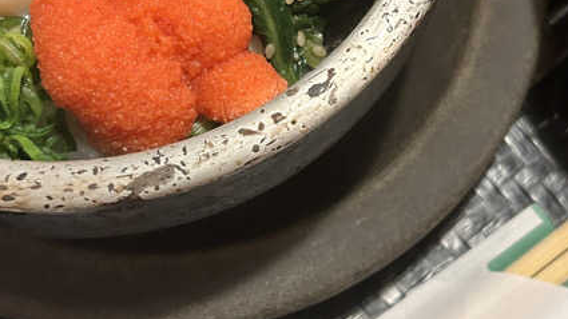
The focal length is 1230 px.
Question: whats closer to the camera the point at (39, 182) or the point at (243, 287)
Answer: The point at (39, 182)

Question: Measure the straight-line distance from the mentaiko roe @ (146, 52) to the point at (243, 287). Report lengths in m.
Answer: ~0.050 m

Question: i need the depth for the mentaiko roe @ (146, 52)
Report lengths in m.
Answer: ~0.218 m

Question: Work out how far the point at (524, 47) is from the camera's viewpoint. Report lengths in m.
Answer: ~0.247 m

